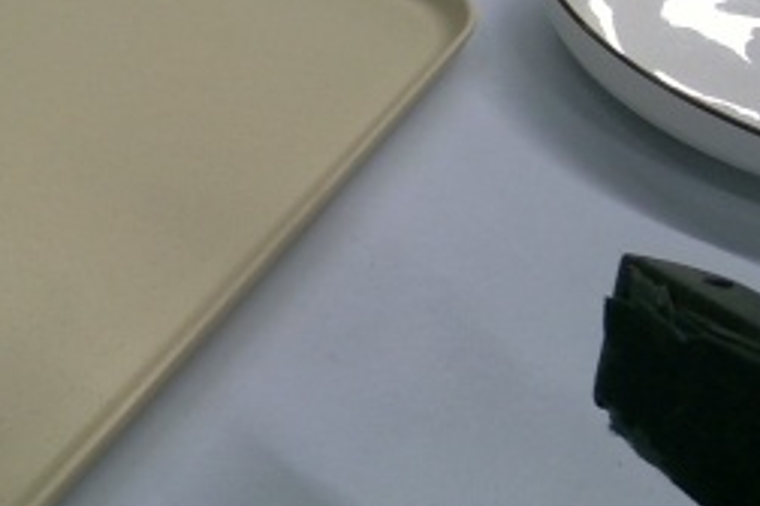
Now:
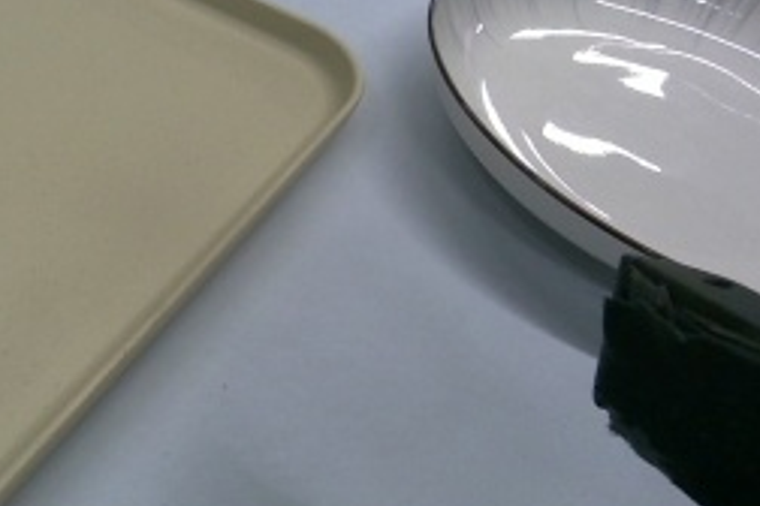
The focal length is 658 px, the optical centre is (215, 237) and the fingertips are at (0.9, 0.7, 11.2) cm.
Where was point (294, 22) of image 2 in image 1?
out of view
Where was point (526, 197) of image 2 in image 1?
[648, 105]
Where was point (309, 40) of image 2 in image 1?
out of view
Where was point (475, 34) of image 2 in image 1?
out of view
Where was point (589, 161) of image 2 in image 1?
[707, 76]
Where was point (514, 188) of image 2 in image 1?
[635, 98]
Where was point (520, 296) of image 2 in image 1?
[647, 197]
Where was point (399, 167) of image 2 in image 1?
[516, 86]
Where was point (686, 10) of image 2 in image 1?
out of view
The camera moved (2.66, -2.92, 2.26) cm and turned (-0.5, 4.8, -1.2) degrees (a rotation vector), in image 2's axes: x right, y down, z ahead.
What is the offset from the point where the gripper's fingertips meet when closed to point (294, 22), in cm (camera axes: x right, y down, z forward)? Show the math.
Same point in image 1: out of view, so can't triangulate
Depth ≈ 23.9 cm
Right of the camera = (x - centre x) · depth / focal length = (294 - 215) · 23.9 / 658 = 2.9 cm
Down from the camera = (y - centre y) · depth / focal length = (22 - 237) · 23.9 / 658 = -7.8 cm
Offset = (right, down, depth) - fingertips = (2.9, -7.8, 23.9) - (0.9, 0.7, 11.2) = (2.0, -8.5, 12.7) cm
If I closed now, would that point be between the fingertips? no
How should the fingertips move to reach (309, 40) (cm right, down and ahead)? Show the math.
Same point in image 1: out of view, so can't triangulate
Depth ≈ 23.7 cm
Right of the camera = (x - centre x) · depth / focal length = (309 - 215) · 23.7 / 658 = 3.4 cm
Down from the camera = (y - centre y) · depth / focal length = (40 - 237) · 23.7 / 658 = -7.1 cm
Offset = (right, down, depth) - fingertips = (3.4, -7.1, 23.7) - (0.9, 0.7, 11.2) = (2.5, -7.8, 12.5) cm
If I closed now, would that point be between the fingertips? no
